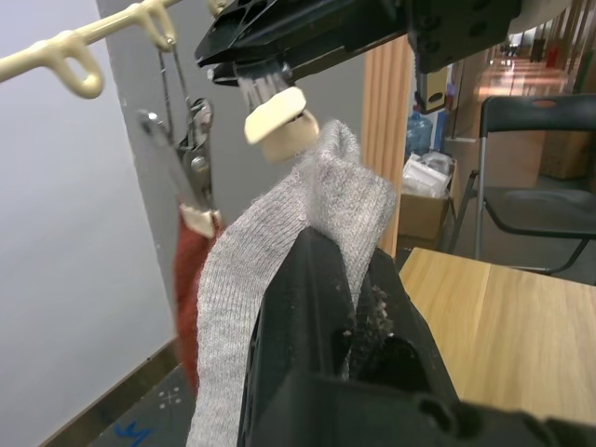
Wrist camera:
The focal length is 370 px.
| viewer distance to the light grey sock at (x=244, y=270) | 101 millimetres |
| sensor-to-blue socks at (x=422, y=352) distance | not in frame |
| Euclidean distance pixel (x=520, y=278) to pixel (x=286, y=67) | 393 millimetres |
